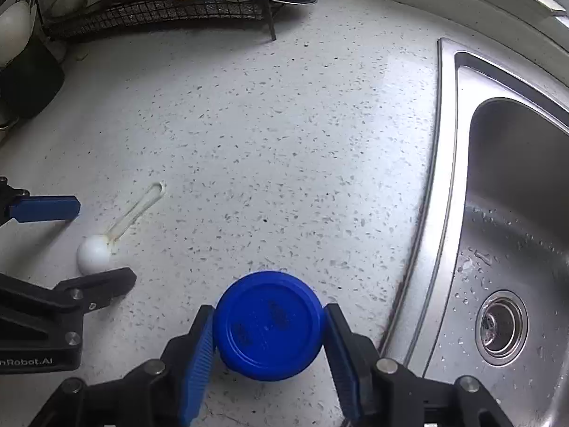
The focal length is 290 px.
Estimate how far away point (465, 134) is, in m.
0.166
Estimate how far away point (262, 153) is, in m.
0.176
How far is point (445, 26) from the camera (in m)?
0.201
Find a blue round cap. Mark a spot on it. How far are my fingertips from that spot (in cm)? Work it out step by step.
Where the fingertips would meet: at (273, 317), depth ≈ 12.9 cm
Blue round cap: at (269, 315), depth ≈ 10.4 cm
Ahead = object depth − fingertip depth = 10.4 − 12.9 = -2.5 cm
Right of the fingertips ≈ -0.2 cm
Down from the fingertips ≈ -0.8 cm
Distance = √(ahead² + right² + down²) = √((-2.5)² + (-0.2)² + (-0.8)²) = 2.6 cm
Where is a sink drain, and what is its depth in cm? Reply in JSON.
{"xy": [501, 319], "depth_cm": 29.4}
